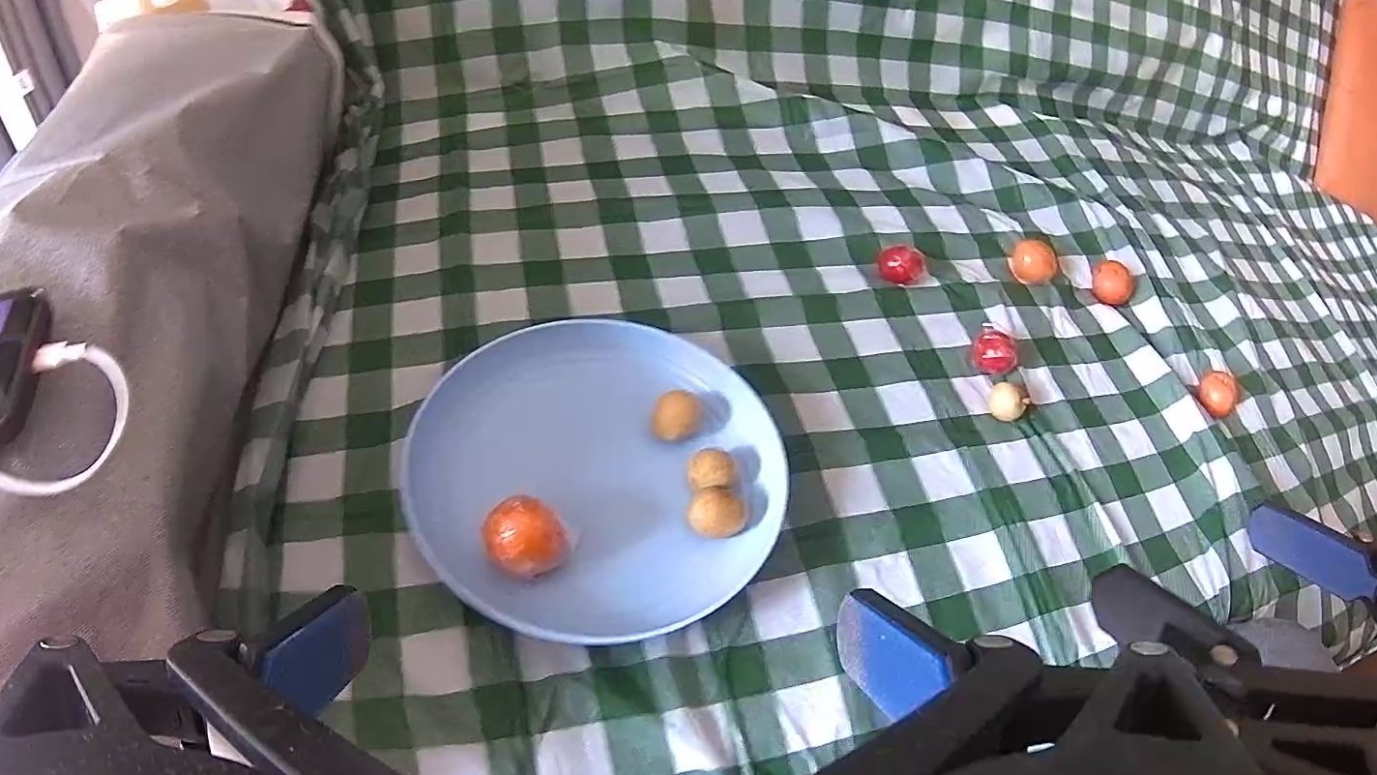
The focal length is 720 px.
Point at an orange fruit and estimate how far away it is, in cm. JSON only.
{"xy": [524, 536], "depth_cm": 32.3}
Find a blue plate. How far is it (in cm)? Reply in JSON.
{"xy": [545, 414], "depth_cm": 39.9}
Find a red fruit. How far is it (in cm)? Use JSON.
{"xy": [900, 265], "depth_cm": 47.8}
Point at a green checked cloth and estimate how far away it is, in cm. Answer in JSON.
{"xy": [680, 43], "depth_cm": 60.4}
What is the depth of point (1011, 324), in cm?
47.0
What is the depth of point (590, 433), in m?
0.394
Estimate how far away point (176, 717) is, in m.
0.079
